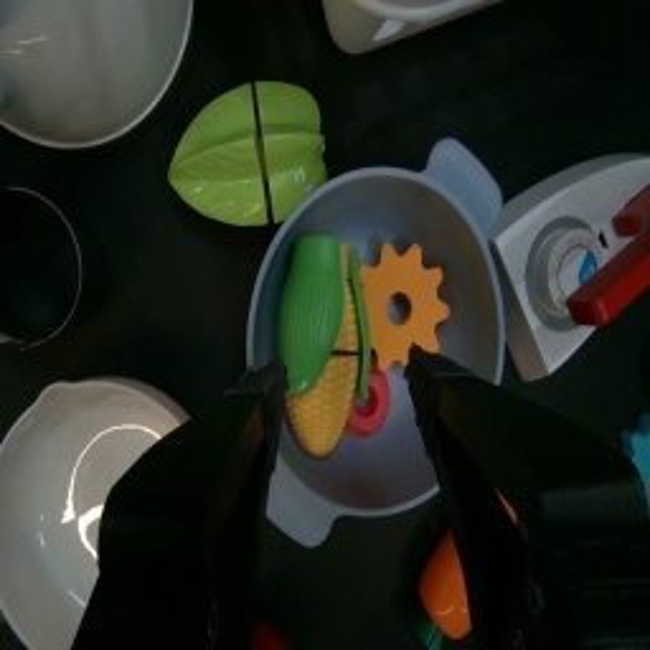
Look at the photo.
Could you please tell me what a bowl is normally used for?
A bowl is normally used for holding or serving food.
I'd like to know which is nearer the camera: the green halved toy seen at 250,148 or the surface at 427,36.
the green halved toy seen at 250,148
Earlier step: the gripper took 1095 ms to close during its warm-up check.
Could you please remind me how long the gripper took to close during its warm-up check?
The gripper took 1095 ms to close.
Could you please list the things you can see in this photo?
There are toy corn, an orange gear, a red ring, a grey-blue pot, a green halved toy, pale bowls, a grey and red toy, and black gripper fingers.
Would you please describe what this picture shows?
A black gripper is held over a grey-blue toy pot containing several colourful toys, with other toy kitchen items around it on a dark surface.
